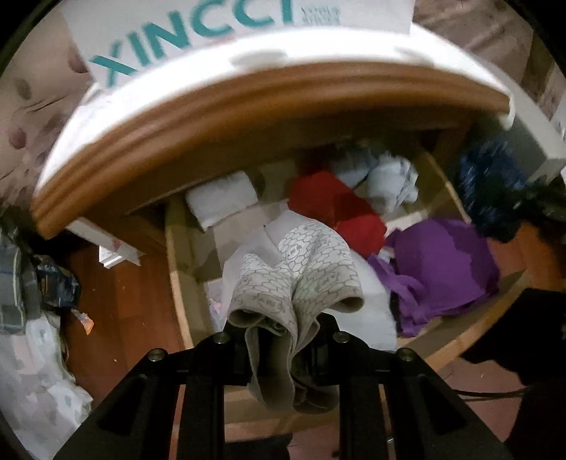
Query: Estimate the camera's range to the point at [104, 276]. Give it in centimetres. A rough figure will do. Format: JSON
Result: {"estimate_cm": 58}
Query: Which object has the greater depth, the point at [385, 205] or the point at [285, 365]? Format: JSON
Result: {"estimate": "point at [385, 205]"}
Query: From the camera, how far is the point at [415, 177] in centimetres? A rough figure will do. Format: JSON
Result: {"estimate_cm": 26}
Query: Now find how far the point at [203, 258] is from the point at [285, 365]. Give it in centimetres. A rough figure will do. Format: JSON
Result: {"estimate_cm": 23}
Query: Distance of the point at [203, 258] from the lens in centimetres? A rough figure will do. Format: JSON
Result: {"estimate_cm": 28}
Query: Which one is less deep in the scene, the point at [405, 251] or the point at [338, 104]? Format: JSON
Result: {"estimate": "point at [338, 104]"}
Query: Can you estimate how far the point at [415, 177] is from the point at [405, 251] in centimetres? A rough figure will do. Format: JSON
Result: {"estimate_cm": 12}
